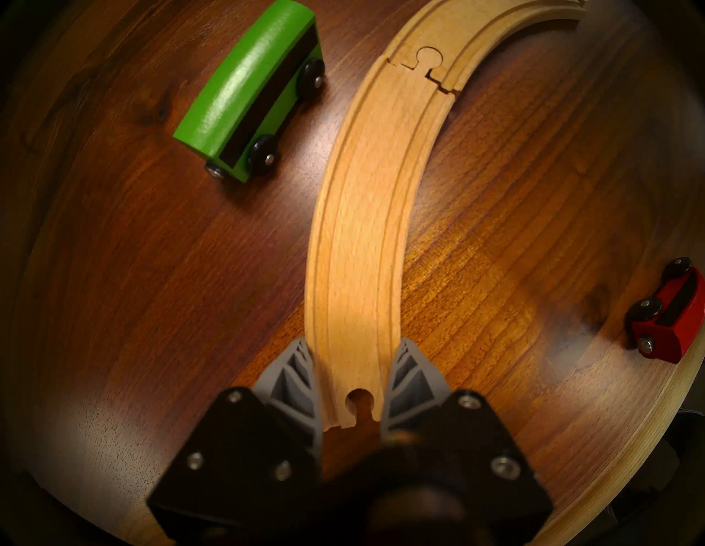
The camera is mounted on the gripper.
**Could you estimate how far the spot at pixel (95, 229) is from the camera? Answer in cm. Roughly is fine. Leave out the unit.**
13

**What's the depth of the green car at (247, 99) in this frame? Answer in cm. Roughly is fine. Leave out the unit.**
9

**what depth is the spot at pixel (161, 142) at
Answer in cm. Roughly is fine. Leave out the unit.**
12

**Can you measure the spot at pixel (95, 229) to the green car at (247, 99)? Answer in cm. Roughly is fine. Leave out the unit.**
12

**Distance of the spot at pixel (525, 213) from the lens? Answer in cm. Roughly is fine. Leave out the unit.**
12

**Tell me the distance from the viewpoint to the spot at pixel (152, 416). Answer in cm. Roughly is fine. Leave out the unit.**
13

**What depth does the camera see the spot at pixel (474, 224) at? Answer in cm. Roughly is fine. Leave out the unit.**
12

**How far into the scene is the spot at pixel (119, 431), counting from the camera? Answer in cm. Roughly is fine. Leave out the unit.**
13

